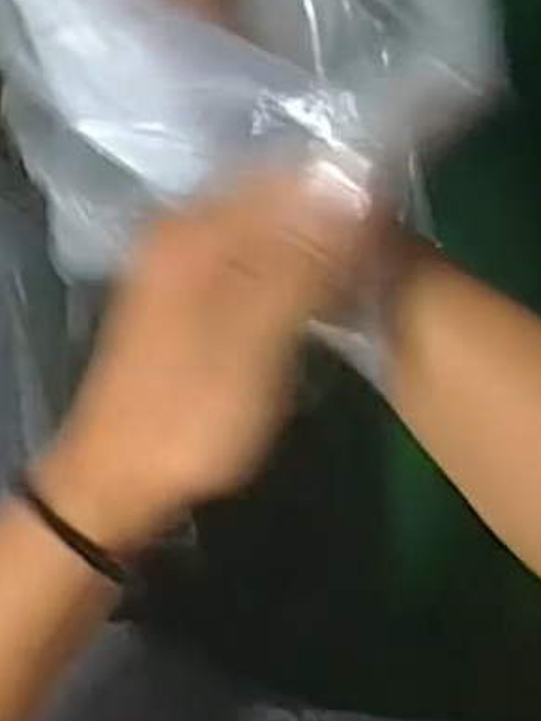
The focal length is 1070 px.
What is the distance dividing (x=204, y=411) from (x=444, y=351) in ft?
0.382

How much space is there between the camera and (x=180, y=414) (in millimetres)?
312

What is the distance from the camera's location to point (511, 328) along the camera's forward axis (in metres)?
0.385

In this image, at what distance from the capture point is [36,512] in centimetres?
32.3

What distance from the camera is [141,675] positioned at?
1.703 feet

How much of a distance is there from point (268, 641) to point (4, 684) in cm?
65.8

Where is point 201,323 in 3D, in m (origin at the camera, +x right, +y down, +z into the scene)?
(-0.020, -0.011, 0.308)

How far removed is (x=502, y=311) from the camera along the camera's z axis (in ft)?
1.279

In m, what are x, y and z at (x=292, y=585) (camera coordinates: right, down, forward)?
(0.018, 0.197, 0.960)

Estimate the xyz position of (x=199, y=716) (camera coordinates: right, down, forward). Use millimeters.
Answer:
(-35, 171, 525)

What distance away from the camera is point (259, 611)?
95.9cm

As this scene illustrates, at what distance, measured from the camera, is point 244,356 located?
307mm

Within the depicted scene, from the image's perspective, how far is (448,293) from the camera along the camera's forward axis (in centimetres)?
39.3

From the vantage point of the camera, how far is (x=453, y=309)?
0.389m
